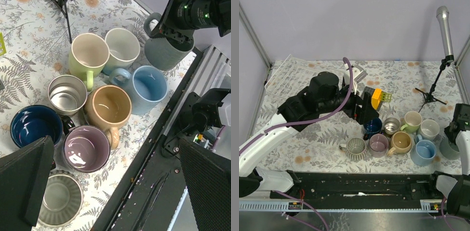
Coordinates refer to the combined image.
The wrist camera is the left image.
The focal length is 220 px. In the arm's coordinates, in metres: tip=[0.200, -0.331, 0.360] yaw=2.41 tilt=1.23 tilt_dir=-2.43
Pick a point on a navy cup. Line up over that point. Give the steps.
Navy cup: at (35, 126)
Going straight down, the gripper lands at: (63, 170)
Gap right in the image ≈ -0.061 m
Gap up in the image ≈ 0.092 m
Image right, in the arm's axes = (cos(yaw), sin(yaw)) = (cos(2.41), sin(2.41)) = (-0.744, 0.668)
Image up, in the arm's axes = (-sin(yaw), cos(yaw)) = (-0.668, -0.744)
Move = gap right × image right + gap up × image up = -0.061 × (-0.744, 0.668) + 0.092 × (-0.668, -0.744) = (-0.016, -0.109) m
New position = tip + move = (0.200, -0.331) + (-0.016, -0.109) = (0.184, -0.440) m
Length of the move = √((-0.016)² + (-0.109)²) = 0.110 m
Lined up already (within 0.02 m)? 0.110 ≥ 0.02, so no
